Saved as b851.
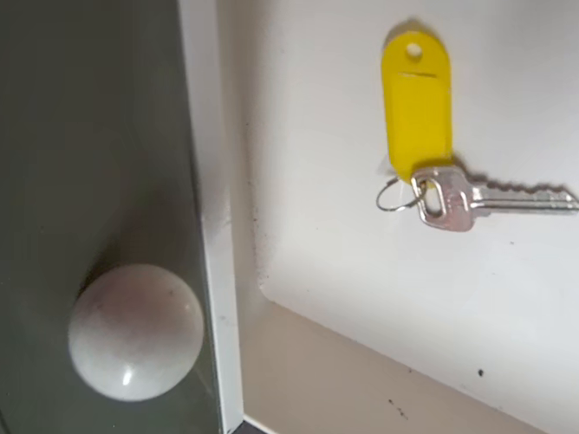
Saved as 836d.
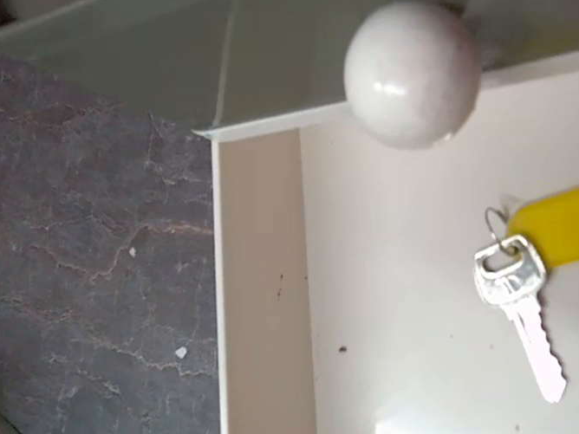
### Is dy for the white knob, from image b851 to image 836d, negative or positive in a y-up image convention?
positive

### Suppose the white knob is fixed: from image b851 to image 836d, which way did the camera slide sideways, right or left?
left

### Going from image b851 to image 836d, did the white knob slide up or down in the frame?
up

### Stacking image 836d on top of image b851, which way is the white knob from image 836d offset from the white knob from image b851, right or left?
right

